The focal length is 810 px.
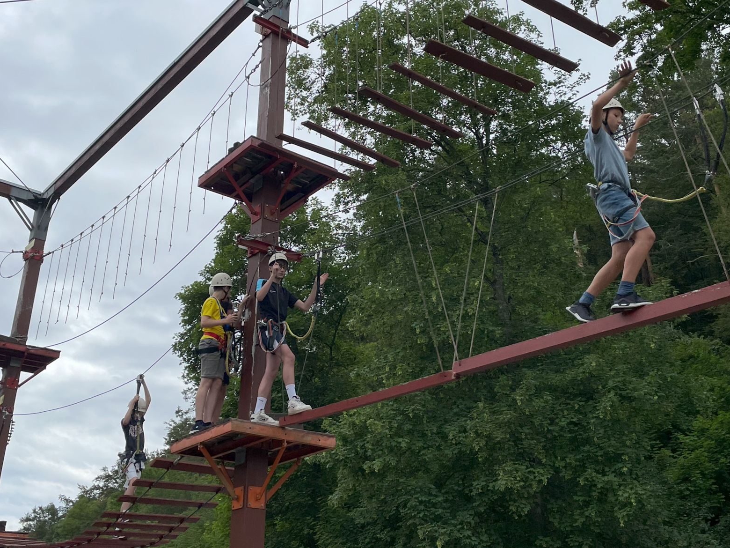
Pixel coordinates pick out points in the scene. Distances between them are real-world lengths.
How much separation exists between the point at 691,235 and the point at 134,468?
25043 millimetres

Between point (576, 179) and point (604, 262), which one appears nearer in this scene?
point (576, 179)

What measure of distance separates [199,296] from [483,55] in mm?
9741

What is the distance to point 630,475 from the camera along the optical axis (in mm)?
14026

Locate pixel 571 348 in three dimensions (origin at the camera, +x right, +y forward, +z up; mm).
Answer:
(4029, 16064, -1448)

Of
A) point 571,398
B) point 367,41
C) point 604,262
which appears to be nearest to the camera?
point 571,398

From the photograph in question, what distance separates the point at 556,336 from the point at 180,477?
113 feet

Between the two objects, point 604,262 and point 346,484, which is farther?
point 604,262

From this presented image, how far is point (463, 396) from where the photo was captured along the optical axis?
16289 mm

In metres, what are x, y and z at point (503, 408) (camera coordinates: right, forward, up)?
(2.45, 14.51, -2.37)

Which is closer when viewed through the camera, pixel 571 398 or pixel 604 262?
pixel 571 398

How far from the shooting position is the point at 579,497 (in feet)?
46.2

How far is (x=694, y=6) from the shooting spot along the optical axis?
13313mm

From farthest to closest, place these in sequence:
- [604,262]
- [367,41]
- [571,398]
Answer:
[604,262], [367,41], [571,398]

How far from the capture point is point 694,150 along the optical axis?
3229 cm

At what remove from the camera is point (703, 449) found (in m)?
20.1

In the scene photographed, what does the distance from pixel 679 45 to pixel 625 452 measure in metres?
6.97

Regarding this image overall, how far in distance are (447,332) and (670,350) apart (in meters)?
4.71

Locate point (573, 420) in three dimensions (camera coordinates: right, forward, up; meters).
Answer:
(3.67, 14.48, -2.57)

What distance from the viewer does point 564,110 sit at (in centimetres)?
1692

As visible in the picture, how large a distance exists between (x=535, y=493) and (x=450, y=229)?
18.2 ft

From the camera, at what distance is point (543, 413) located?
1455 cm

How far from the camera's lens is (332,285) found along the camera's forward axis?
71.5 ft
